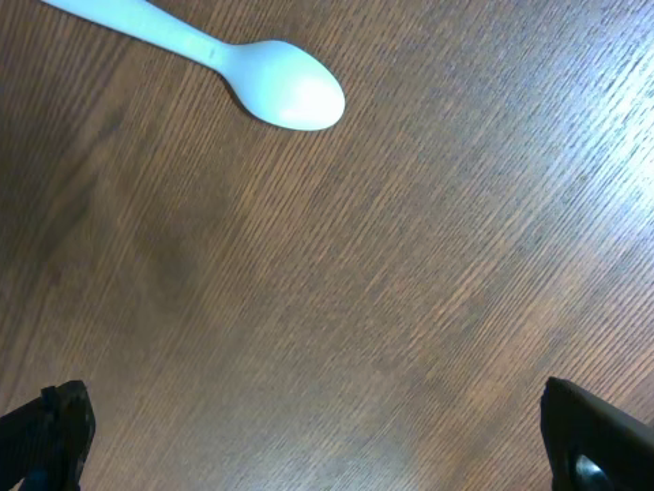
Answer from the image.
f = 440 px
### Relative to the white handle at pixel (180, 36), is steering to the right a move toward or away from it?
away from

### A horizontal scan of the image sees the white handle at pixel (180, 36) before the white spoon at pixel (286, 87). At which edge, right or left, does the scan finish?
right

